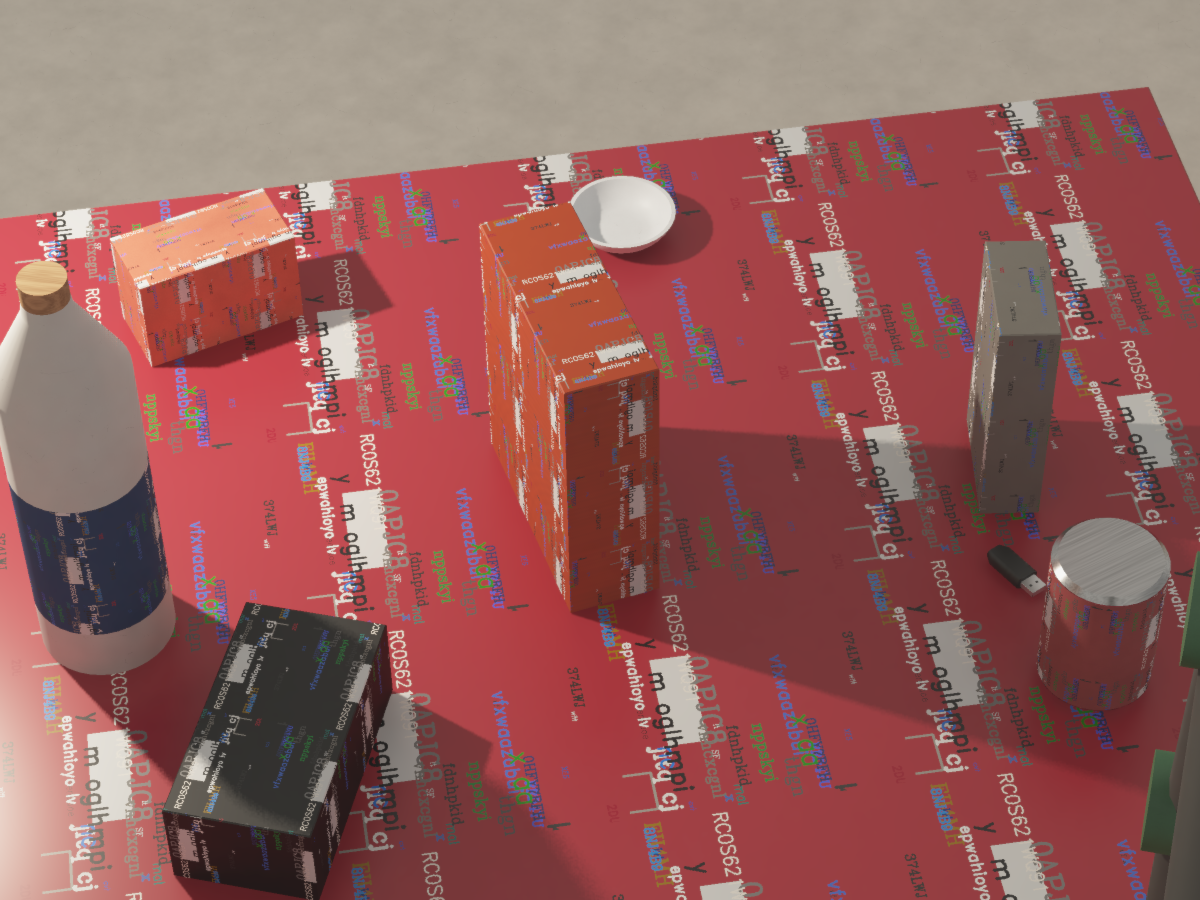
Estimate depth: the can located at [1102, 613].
1.92 m
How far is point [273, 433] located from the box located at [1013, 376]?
0.52 m
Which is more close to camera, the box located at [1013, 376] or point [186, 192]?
the box located at [1013, 376]
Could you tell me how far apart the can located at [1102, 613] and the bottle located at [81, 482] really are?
0.63 m
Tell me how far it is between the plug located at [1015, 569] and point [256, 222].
0.59 m
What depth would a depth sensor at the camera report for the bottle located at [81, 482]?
1.89 m
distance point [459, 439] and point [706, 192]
0.31 m
